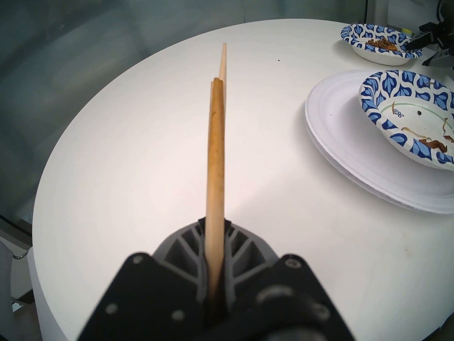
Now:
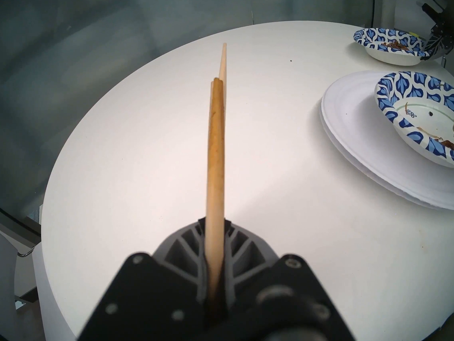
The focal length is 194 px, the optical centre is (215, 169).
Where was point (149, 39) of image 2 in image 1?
[140, 38]
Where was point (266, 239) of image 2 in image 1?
hidden
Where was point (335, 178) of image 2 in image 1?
[317, 180]
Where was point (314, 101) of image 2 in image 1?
[300, 102]
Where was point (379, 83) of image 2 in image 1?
[364, 83]
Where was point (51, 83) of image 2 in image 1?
[42, 85]
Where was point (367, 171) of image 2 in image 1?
[348, 173]
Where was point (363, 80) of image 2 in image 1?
[349, 79]
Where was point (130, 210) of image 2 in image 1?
[118, 213]
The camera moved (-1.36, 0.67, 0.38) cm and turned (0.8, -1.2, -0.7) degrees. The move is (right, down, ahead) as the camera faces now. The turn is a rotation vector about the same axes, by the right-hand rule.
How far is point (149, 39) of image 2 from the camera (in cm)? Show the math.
In image 1: (140, 38)
Lens distortion: too large to triangulate
Depth by eye ~ 64.8 cm
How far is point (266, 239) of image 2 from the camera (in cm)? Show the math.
In image 1: hidden, so can't triangulate
Depth by eye ~ 18.3 cm
